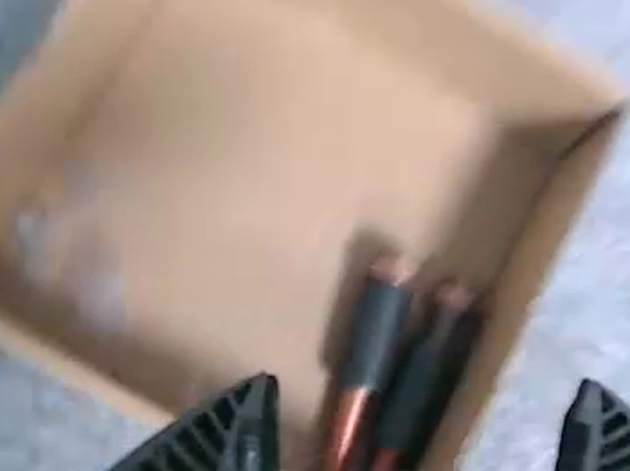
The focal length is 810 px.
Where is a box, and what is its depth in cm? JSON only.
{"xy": [20, 301], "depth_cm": 25.6}
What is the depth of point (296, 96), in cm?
28.4
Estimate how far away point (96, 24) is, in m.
0.250
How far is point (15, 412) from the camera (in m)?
0.252
